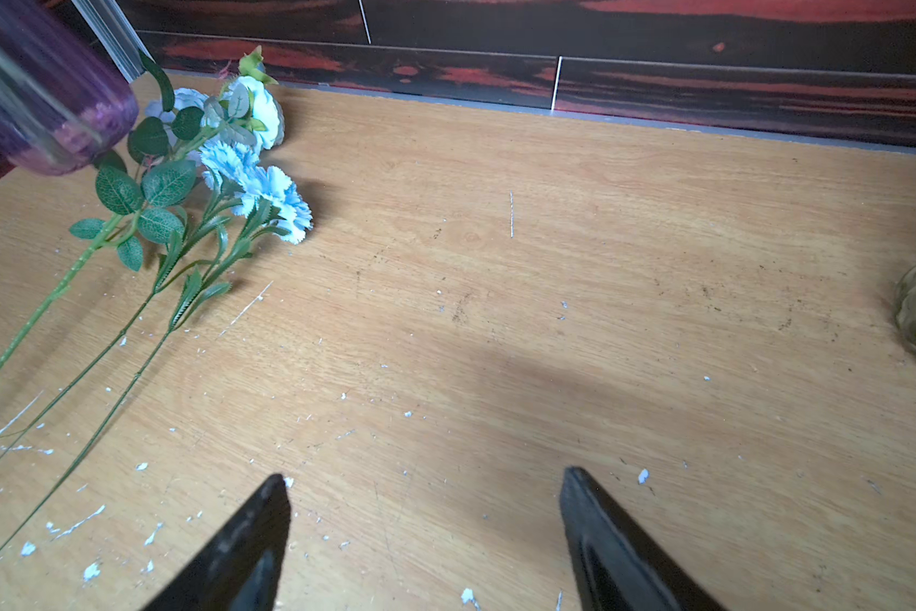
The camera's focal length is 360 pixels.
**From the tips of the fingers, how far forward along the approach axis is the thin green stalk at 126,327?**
7.6 inches ahead.

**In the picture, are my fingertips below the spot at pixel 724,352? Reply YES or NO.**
YES.

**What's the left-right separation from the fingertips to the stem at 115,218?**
Probably 10.8 inches to the left.

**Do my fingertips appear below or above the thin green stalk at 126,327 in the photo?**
In the photo, the fingertips are below the thin green stalk at 126,327.

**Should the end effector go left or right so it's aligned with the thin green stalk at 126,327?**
From what I can see, left.

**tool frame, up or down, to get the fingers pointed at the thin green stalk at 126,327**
Move the gripper down.

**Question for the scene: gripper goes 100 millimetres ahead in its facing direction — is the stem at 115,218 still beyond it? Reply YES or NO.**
YES

